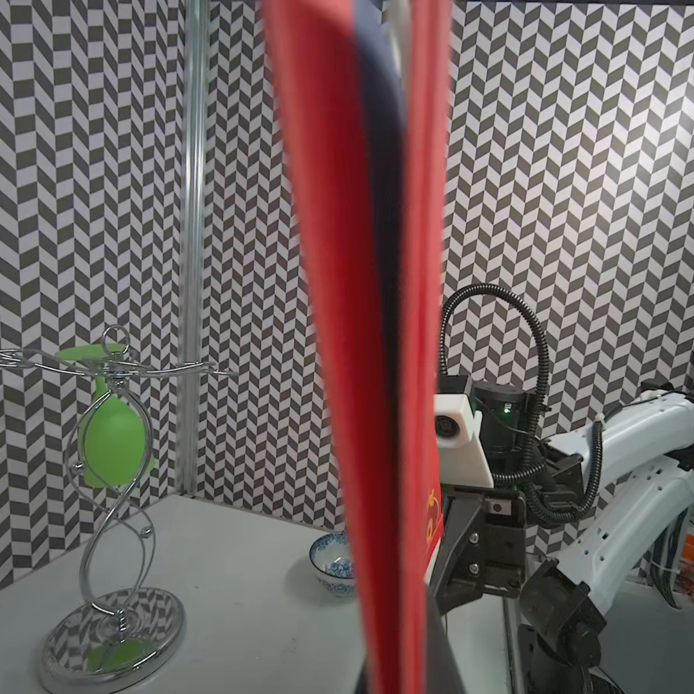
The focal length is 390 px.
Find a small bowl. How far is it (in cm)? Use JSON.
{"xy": [329, 553], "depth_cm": 65.2}
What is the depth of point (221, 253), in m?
0.827
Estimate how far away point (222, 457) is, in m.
0.892
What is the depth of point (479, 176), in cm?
71.2
